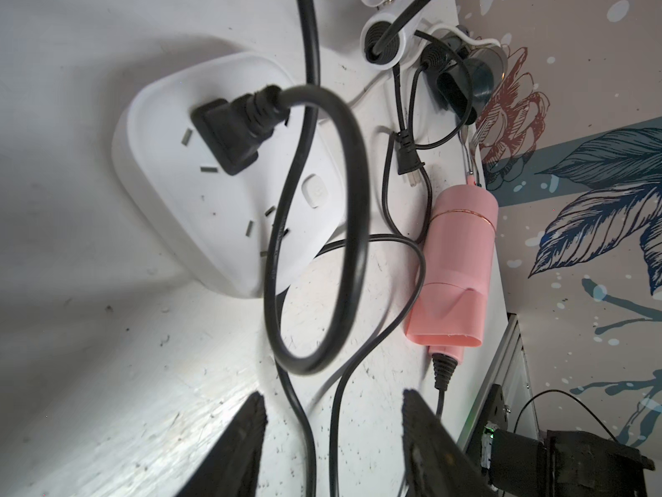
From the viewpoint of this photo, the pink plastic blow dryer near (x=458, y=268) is 250mm away.
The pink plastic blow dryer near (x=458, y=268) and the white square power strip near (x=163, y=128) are 235mm apart.
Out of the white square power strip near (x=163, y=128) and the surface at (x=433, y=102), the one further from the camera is the surface at (x=433, y=102).
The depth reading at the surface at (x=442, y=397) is 270mm.
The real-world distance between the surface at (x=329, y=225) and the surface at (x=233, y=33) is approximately 116mm.
